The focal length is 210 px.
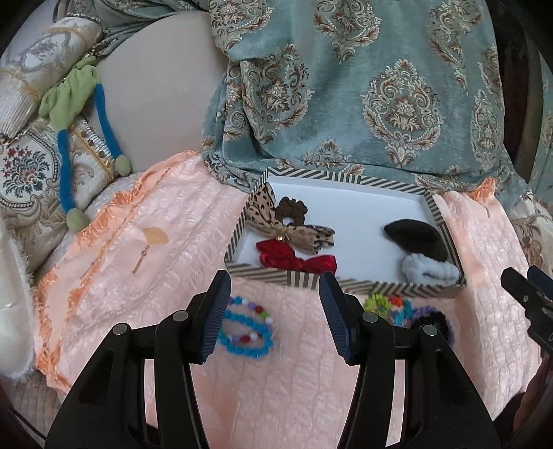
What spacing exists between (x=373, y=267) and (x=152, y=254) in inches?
13.37

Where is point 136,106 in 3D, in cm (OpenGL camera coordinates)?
(-42.5, 37.1, -48.1)

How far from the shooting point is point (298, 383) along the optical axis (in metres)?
0.166

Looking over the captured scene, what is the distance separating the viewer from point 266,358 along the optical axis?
0.621 ft

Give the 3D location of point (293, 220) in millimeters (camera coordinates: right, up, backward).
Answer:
(31, 9, -336)

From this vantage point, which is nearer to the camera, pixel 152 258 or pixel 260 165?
pixel 152 258

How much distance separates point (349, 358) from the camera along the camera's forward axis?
0.062m

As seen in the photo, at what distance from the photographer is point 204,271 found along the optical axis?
0.273 meters

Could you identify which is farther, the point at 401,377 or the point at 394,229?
the point at 394,229

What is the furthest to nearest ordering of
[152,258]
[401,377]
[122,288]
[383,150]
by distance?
[383,150] → [152,258] → [122,288] → [401,377]

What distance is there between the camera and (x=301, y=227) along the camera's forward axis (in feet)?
0.977

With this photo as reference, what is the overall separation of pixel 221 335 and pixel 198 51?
0.604 m

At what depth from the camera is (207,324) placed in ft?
0.243

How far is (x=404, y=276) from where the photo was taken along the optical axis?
251 mm

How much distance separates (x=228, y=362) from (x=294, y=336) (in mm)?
76

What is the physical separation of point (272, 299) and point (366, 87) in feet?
1.504

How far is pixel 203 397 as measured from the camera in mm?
154

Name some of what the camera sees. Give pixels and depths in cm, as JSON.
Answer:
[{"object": "leopard bow", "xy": [301, 237], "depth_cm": 29.2}, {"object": "pale scrunchie", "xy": [429, 271], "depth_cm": 21.3}, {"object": "red bow", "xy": [294, 259], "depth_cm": 26.3}, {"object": "striped box", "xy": [304, 278], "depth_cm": 23.5}, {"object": "teal patterned cloth", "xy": [380, 104], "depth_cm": 36.9}, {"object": "brown scrunchie", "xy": [294, 207], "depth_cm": 34.2}]
